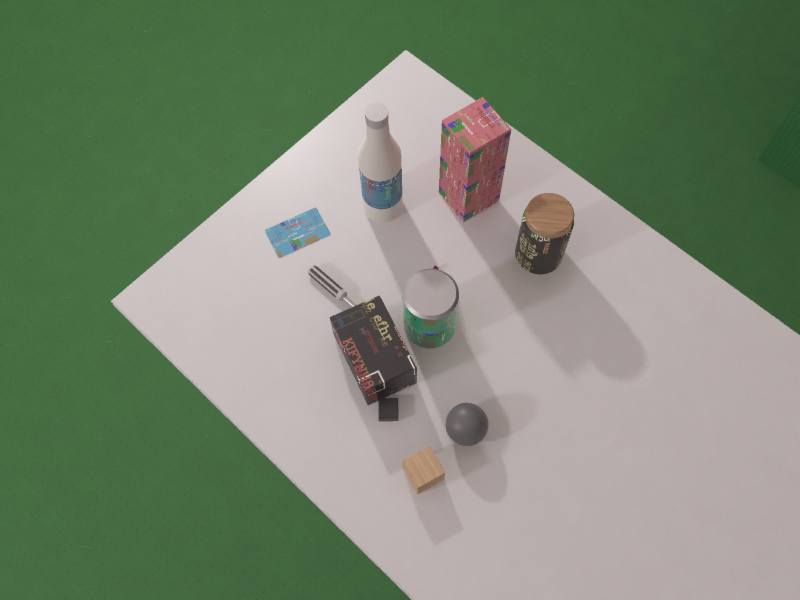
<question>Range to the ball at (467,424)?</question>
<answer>About 1.080 metres from the camera.</answer>
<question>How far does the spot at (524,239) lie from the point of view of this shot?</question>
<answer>It's about 1.164 metres away.</answer>
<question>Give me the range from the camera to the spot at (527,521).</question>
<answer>Estimated at 1.082 metres.</answer>
